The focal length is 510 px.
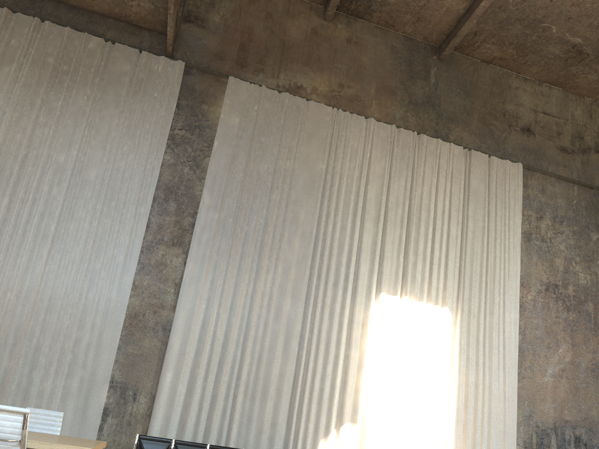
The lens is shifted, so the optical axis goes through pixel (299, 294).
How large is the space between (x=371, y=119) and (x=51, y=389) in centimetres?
900

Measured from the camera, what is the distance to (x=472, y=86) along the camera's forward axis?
13601mm

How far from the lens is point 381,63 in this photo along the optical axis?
13.0m

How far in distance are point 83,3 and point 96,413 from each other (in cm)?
859

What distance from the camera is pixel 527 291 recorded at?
41.1ft

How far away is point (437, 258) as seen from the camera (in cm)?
1189

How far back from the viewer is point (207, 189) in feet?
35.3

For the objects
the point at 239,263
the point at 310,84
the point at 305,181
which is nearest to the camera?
the point at 239,263

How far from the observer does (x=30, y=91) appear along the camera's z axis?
10242mm

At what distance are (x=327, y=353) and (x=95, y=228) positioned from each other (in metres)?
5.21

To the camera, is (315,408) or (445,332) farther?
(445,332)

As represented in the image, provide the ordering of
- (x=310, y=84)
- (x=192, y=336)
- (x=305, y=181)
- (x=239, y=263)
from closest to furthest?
(x=192, y=336) → (x=239, y=263) → (x=305, y=181) → (x=310, y=84)

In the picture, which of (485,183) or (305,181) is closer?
(305,181)

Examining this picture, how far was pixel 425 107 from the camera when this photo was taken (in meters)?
13.0

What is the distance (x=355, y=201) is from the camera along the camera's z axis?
38.3 ft

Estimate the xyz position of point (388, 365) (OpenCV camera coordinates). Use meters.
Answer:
(1.88, 1.52, 10.91)

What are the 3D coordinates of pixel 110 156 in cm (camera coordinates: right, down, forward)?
(-382, -278, 1037)

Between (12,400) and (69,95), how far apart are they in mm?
6093

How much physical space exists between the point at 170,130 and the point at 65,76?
228 centimetres

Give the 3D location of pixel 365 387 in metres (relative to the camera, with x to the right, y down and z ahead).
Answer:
(1.37, 1.96, 10.74)

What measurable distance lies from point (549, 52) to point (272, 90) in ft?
24.3

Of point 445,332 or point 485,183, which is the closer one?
point 445,332

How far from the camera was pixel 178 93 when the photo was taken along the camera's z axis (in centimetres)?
1111
